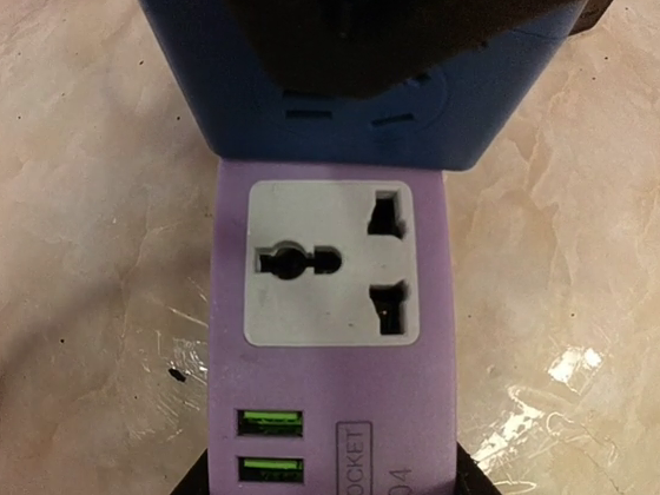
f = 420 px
Prompt: Range to the point at 627,383? In millimeters, please. Leave out the unit.
Response: 104

Prompt: How far does the camera sit from the point at 180,344? In millimeters, please. Leave out the unit.
Response: 105

Prompt: For this photo, is the point at 198,150 or the point at 195,428 closer to the camera?
Response: point at 195,428

Prompt: Distance of the point at 514,382 from the lens? In millimeters, please. Leave out the unit.
Response: 104

Prompt: depth of the point at 604,469
In millimeters, please. Leave out the unit.
Response: 97

Prompt: What distance is the point at 404,261 from the camera at? In millimeters, please. Leave out the unit.
Response: 81

Prompt: Distance from the point at 604,469 to the point at 514,382? In millimeters, please. Leave out the unit.
Response: 47

